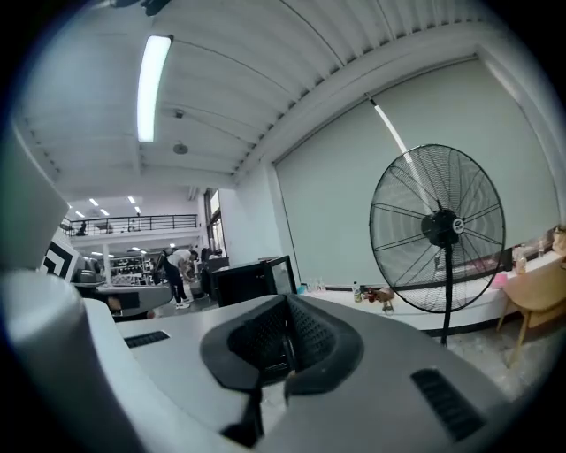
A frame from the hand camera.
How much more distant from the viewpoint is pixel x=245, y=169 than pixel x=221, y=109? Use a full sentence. With pixel x=221, y=109 set to zero depth, pixel x=245, y=169 sits at 1.31 m.
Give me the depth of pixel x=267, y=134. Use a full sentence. Looking through the camera, pixel x=267, y=134 is about 2.12 m away.
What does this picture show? It shows a fisheye view of an indoor workspace with a grey surface up close, a large black fan on the right and people in the background.
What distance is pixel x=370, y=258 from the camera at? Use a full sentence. The distance between the camera and pixel x=370, y=258 comes out to 1.42 m.
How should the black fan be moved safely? Switch it off, let the blades stop, and hold it by its pole rather than its wire cage.
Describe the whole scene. This is a wide, fisheye view of a bright indoor workspace with a white ribbed ceiling and long ceiling lights. A grey surface with a dark, angular opening fills the foreground, and a large black fan stands on the right in front of a pale covered window. In the background on the left, people are standing below an upper level with a railing.
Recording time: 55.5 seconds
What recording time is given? 55.5 seconds
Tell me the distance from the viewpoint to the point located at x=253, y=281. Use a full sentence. From where the picture was taken, the point located at x=253, y=281 is about 0.97 m away.
